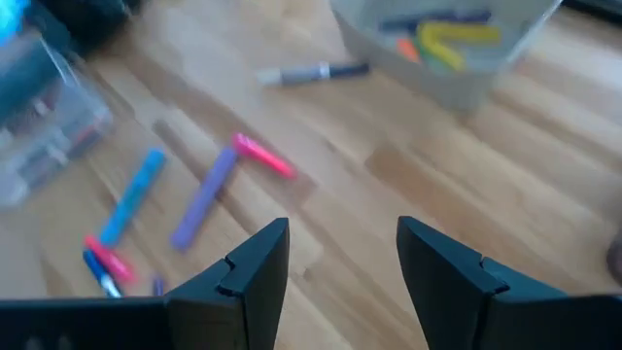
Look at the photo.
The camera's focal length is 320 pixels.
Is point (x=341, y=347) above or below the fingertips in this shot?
Below
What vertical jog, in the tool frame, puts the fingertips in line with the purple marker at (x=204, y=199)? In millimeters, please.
Down 92 millimeters
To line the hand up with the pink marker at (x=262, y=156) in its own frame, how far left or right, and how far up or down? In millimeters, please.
Left 71 millimeters, then down 46 millimeters
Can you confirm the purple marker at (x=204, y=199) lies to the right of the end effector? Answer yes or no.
No
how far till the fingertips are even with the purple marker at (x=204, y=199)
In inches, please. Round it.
9 inches
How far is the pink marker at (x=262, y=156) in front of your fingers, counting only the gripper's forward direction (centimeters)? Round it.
24 centimeters
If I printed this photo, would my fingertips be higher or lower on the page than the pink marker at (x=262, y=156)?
Lower
